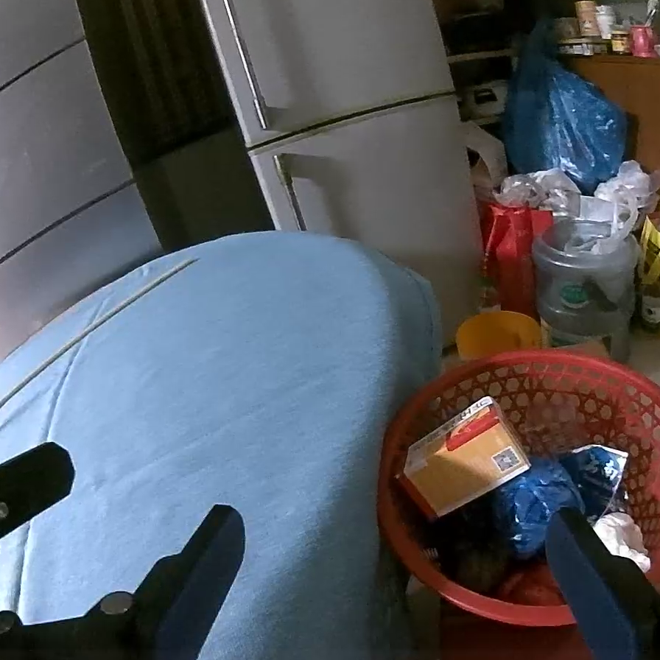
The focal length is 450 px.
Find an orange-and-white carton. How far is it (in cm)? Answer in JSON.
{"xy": [465, 467], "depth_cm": 30.3}
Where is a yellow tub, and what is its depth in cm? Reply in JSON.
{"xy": [498, 334], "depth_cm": 103.2}
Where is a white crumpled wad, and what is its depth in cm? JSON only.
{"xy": [623, 537], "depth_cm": 27.3}
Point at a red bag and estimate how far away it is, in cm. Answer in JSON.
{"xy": [509, 242], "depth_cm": 111.9}
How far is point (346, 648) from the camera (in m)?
0.231
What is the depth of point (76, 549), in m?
0.258
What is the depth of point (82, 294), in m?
0.818
